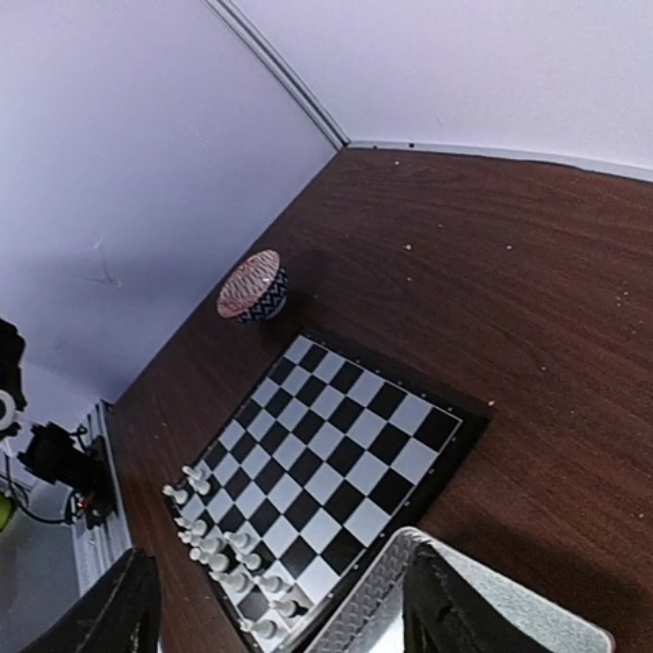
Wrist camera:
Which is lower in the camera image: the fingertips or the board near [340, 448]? the fingertips
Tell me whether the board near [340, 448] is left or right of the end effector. right
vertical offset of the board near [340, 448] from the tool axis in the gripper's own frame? down 18.4 cm
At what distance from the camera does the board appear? 41.2 cm
